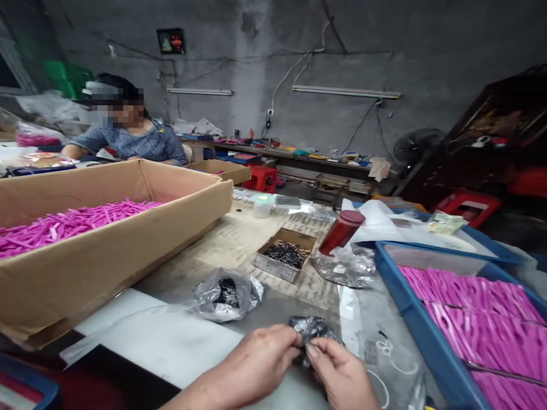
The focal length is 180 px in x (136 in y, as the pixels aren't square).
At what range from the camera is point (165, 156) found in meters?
1.216

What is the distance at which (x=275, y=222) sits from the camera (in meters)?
0.690

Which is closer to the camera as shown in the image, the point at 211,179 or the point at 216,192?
the point at 216,192

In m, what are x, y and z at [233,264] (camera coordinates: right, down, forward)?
(-0.108, 0.209, 0.462)

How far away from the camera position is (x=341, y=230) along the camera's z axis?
0.479m

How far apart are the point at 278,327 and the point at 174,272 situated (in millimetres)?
301

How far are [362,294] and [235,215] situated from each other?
496 millimetres

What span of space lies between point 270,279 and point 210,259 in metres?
0.171

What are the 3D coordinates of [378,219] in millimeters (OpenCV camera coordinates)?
(383, 68, 684)

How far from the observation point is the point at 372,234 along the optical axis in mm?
614

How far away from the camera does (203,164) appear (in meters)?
1.503

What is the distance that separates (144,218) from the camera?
0.845 feet

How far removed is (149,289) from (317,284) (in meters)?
0.386

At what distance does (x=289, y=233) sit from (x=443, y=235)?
636mm

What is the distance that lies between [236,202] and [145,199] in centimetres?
35.9

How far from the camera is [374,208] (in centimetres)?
73.4

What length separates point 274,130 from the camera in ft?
9.528

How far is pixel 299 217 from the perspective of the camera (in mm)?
748

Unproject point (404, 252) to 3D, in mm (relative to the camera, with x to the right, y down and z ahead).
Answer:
(372, 179, 535)

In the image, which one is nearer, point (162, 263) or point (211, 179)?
point (162, 263)
